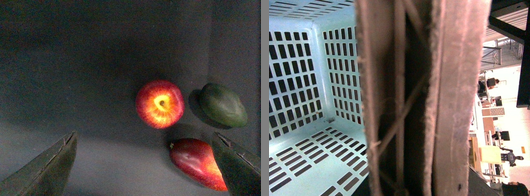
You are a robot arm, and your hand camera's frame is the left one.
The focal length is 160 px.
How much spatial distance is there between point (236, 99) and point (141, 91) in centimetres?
16.5

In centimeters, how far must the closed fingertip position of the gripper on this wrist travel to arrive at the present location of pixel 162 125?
16.1

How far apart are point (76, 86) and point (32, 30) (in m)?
0.154

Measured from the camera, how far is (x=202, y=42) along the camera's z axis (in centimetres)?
34.3

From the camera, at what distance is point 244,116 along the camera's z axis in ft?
0.897

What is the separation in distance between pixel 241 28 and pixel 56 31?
397 millimetres

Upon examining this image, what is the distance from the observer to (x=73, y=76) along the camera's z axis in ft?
1.034

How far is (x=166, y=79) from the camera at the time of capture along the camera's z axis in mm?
322

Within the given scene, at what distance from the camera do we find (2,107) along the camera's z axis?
0.972ft

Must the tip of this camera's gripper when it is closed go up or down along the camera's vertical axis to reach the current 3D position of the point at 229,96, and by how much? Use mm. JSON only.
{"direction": "up", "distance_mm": 28}

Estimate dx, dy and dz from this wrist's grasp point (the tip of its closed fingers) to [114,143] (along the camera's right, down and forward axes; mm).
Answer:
(-37, 57, 195)

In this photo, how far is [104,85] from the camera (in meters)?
0.315

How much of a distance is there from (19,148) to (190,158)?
0.959 ft

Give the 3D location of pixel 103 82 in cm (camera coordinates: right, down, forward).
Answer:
(-5.4, -3.4, 31.5)

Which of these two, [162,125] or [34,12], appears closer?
[162,125]

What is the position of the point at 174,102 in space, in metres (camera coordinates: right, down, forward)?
(0.070, 0.004, 0.259)

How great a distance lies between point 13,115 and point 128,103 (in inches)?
8.33

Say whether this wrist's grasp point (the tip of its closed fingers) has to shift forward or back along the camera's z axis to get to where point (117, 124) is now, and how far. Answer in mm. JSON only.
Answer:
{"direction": "forward", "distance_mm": 201}

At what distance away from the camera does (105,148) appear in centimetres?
29.3

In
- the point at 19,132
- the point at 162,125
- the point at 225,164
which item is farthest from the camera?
the point at 19,132

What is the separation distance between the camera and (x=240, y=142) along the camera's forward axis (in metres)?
0.304

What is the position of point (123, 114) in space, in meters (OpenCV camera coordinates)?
(-0.014, 0.028, 0.305)

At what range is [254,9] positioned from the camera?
1.199 ft

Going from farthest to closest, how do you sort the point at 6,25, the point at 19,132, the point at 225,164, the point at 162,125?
the point at 6,25 → the point at 19,132 → the point at 162,125 → the point at 225,164

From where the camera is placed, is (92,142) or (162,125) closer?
(162,125)

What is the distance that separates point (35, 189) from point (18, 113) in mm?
289

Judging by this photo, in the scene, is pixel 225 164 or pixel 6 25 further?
pixel 6 25
